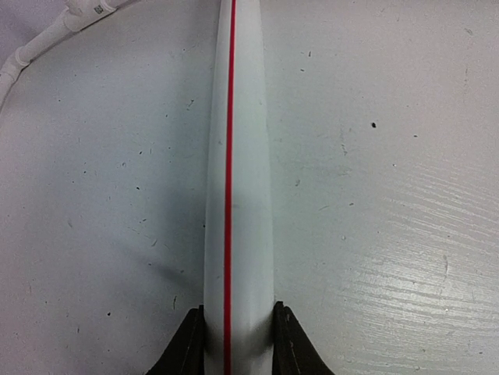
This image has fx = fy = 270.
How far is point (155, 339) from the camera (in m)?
0.105
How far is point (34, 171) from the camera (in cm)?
17.9
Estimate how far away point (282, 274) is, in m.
0.101
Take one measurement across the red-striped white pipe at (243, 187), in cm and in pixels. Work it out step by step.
True size ~ 2.6 cm
Opposite edges: (207, 187), (269, 187)
Size in the image = 269 - 207 = 62 px
